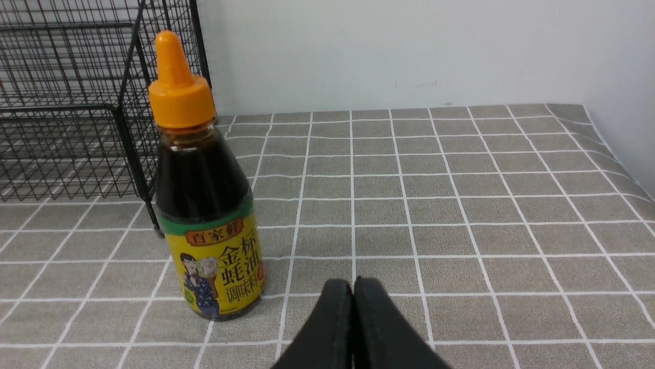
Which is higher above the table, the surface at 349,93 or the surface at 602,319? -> The surface at 349,93.
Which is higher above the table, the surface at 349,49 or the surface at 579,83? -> The surface at 349,49.
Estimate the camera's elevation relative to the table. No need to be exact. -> 25 centimetres.
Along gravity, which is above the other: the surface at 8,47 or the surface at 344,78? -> The surface at 8,47.
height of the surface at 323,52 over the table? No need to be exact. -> 8 centimetres.
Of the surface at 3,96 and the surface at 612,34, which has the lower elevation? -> The surface at 3,96.
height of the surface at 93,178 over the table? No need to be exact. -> 0 centimetres.
